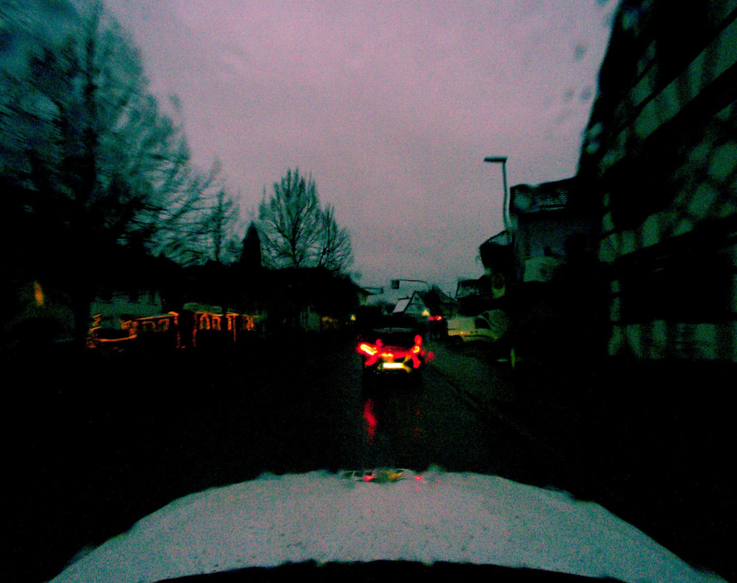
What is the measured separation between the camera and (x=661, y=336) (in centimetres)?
813

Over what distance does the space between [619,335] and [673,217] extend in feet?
11.0

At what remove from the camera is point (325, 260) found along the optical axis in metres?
26.1

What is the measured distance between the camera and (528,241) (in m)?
20.0

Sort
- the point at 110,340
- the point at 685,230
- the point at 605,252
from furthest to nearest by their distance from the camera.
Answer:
the point at 110,340 → the point at 605,252 → the point at 685,230

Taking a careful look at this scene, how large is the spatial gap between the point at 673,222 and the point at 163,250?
13.8 m

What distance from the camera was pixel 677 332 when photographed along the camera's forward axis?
7588 mm

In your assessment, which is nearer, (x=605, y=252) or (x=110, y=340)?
(x=605, y=252)

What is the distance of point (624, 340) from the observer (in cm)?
969

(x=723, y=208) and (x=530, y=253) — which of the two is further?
(x=530, y=253)

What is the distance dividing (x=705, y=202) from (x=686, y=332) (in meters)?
2.31

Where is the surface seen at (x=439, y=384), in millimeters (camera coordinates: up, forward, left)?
(-2377, 10009, -1817)

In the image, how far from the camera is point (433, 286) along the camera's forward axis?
135 feet

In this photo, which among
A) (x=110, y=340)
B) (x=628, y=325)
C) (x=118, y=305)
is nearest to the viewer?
(x=628, y=325)

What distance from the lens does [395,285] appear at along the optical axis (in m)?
41.7

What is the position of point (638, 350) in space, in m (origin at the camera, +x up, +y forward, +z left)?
(-1.36, 9.01, -6.22)

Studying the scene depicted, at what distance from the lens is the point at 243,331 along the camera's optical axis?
2338 centimetres

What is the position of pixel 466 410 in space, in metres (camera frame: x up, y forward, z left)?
(-2.11, 6.92, -1.75)

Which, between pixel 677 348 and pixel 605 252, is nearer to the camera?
pixel 677 348

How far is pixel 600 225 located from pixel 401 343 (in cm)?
624

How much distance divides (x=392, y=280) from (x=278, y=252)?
17.8 m

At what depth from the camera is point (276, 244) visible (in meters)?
26.0

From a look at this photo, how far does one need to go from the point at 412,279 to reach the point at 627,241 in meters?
31.9
